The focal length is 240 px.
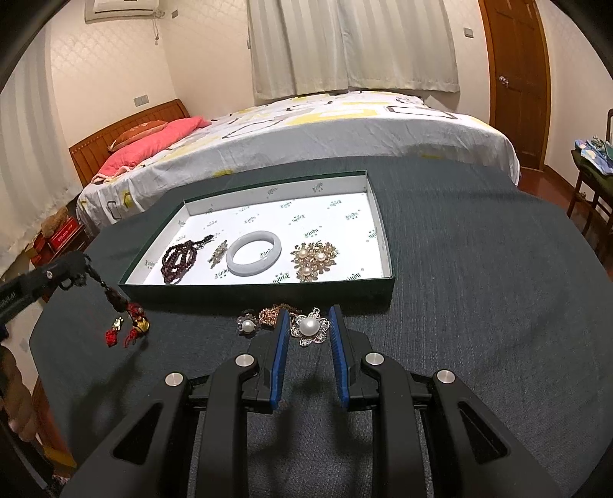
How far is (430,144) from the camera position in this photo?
1.530ft

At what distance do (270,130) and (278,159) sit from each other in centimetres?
8.9

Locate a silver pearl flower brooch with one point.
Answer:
[309,326]

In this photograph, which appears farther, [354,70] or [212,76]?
[212,76]

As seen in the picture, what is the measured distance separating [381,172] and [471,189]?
17.6cm

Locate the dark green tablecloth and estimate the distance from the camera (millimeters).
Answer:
(479,307), 169 millimeters

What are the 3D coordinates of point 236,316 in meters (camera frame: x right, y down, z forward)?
(-0.070, 0.057, 0.213)

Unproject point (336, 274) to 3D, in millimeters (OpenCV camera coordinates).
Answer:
(27, 17, 229)

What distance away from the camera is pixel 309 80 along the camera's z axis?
1.449 metres

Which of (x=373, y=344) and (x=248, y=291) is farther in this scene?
(x=248, y=291)

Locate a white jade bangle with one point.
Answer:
[254,259]

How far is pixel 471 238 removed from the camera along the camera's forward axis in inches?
9.11

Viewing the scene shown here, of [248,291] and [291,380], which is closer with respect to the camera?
[291,380]

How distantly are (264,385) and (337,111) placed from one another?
772 mm

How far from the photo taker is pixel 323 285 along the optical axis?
0.597 ft

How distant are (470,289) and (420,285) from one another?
0.171 feet

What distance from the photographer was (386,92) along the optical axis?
1377mm

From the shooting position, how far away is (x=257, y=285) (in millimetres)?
191

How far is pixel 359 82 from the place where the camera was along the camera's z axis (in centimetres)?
140.6

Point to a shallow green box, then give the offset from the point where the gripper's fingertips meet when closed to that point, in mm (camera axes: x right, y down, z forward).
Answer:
(387, 285), offset (60, -14, 47)

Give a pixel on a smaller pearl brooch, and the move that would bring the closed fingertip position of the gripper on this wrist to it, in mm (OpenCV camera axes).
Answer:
(246, 325), offset (-55, 21, 61)

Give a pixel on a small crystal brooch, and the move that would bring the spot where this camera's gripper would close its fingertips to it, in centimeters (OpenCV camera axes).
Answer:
(218, 255), offset (-11.8, -3.9, 15.8)

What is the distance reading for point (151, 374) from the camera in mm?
172
